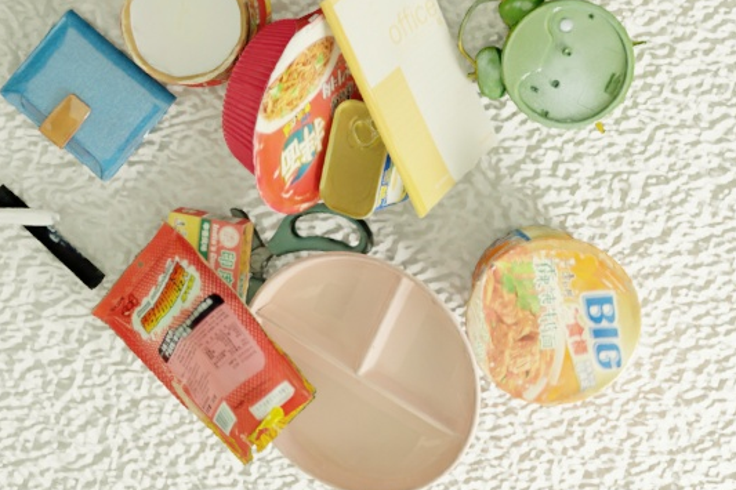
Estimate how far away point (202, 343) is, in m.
1.101
